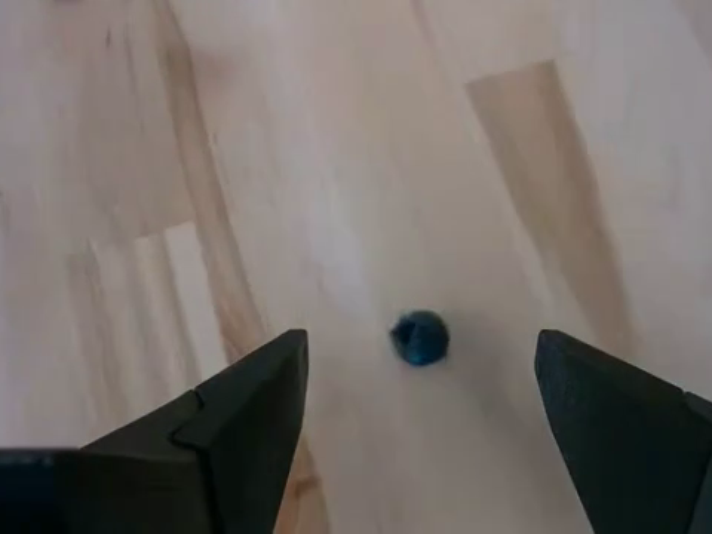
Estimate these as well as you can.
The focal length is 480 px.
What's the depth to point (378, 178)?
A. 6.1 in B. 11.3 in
A. 6.1 in

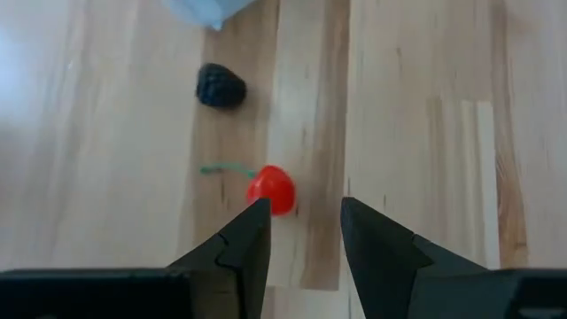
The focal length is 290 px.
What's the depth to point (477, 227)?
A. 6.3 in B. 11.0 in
A. 6.3 in

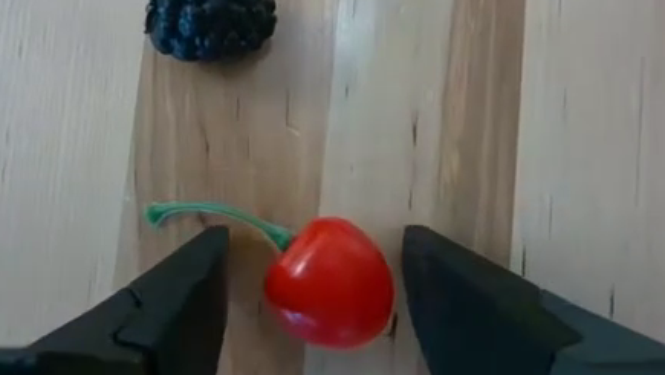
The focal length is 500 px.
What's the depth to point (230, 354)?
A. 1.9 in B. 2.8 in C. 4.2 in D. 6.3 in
C. 4.2 in

